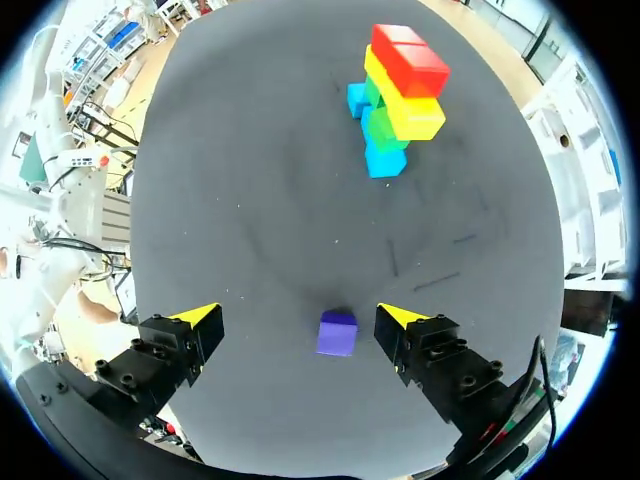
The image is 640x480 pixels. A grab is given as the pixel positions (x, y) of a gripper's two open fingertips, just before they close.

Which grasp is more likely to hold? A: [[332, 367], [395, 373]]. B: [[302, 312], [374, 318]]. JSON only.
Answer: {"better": "B", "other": "misses"}

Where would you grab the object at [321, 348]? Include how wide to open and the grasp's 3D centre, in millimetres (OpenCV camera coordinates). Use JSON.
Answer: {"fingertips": [[308, 327], [365, 331]], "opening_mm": 52, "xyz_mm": [27, 88, 176]}

